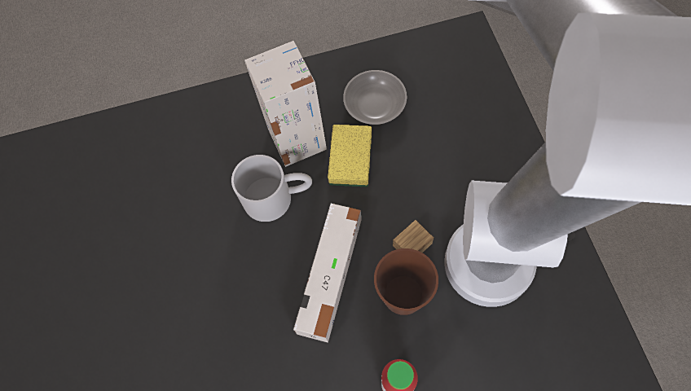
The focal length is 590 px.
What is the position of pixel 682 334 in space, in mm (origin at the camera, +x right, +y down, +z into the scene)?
(914, 377, 1603)

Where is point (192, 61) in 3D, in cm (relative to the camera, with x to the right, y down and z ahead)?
(-52.7, -46.2, 203.8)

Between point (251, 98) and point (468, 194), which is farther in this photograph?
point (251, 98)

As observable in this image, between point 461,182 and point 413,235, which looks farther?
point 461,182

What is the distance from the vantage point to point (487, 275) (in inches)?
30.08

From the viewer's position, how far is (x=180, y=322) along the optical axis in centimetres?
82.2

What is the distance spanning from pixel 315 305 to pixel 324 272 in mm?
47

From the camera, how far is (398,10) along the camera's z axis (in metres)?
2.080

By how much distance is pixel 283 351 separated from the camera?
2.624 ft

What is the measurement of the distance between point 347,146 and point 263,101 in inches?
7.35

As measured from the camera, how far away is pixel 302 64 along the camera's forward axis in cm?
75.7

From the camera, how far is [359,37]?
2.042 metres

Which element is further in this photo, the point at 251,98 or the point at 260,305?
the point at 251,98

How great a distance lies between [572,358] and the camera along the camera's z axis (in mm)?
778

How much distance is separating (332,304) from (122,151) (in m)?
0.425

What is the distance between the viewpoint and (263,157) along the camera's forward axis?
32.83 inches

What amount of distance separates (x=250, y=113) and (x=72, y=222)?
31.7 cm

